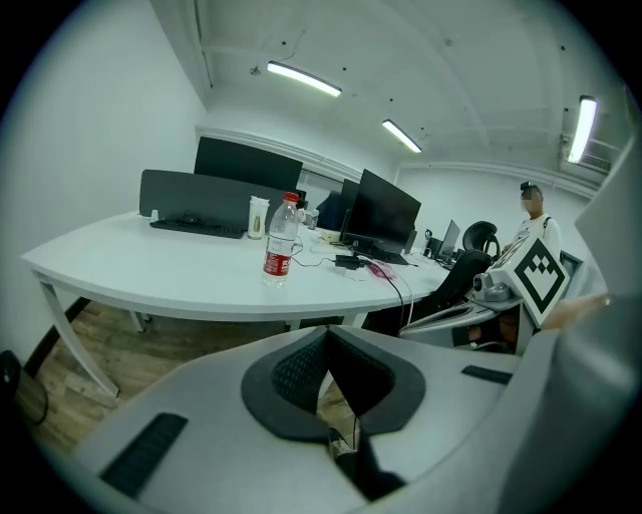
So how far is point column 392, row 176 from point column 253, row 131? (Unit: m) About 3.87 metres, straight-line.
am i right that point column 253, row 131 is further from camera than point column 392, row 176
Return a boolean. false
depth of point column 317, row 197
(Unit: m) About 3.92 metres.
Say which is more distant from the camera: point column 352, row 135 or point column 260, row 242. point column 352, row 135
